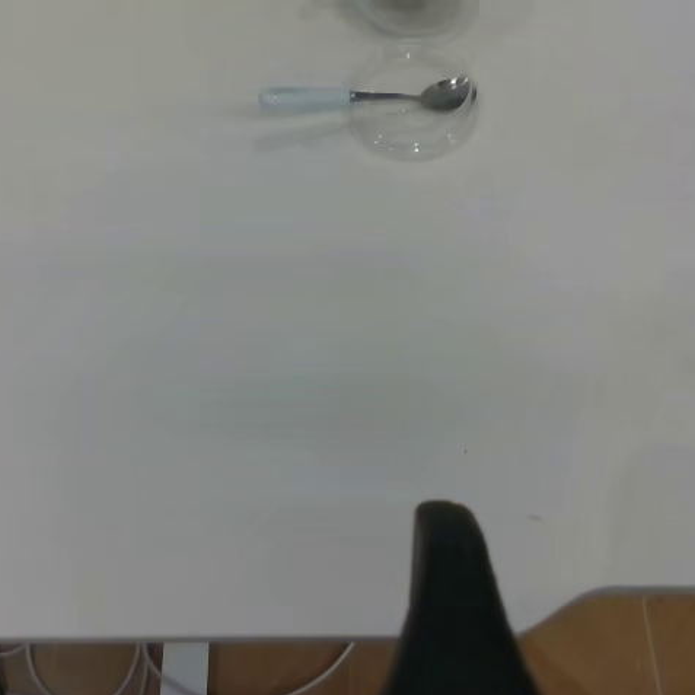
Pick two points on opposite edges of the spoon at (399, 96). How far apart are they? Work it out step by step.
Actual size: about 14.0 cm
Edge pixels: (261, 105), (475, 92)
Apparent size = sqrt((475 - 261)^2 + (105 - 92)^2) = 214 px
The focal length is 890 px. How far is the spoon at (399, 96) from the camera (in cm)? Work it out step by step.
Distance = focal length * actual size / apparent size = 890 * 14.0 / 214 = 58.2 cm
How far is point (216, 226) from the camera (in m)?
0.550
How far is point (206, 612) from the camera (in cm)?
44.7
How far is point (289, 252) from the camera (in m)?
0.541
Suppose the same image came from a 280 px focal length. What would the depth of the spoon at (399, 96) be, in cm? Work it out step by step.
Distance = focal length * actual size / apparent size = 280 * 14.0 / 214 = 18.3 cm
